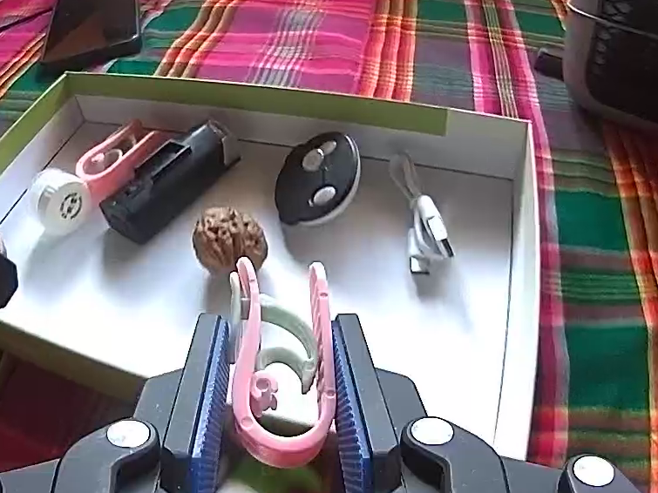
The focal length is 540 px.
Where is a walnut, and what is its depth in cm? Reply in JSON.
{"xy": [224, 234], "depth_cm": 19.2}
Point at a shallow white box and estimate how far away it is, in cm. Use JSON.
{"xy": [103, 309], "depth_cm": 20.1}
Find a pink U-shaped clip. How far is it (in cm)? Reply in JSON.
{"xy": [277, 450], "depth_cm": 9.5}
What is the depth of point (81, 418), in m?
0.170
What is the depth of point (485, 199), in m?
0.219
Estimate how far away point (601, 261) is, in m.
0.191
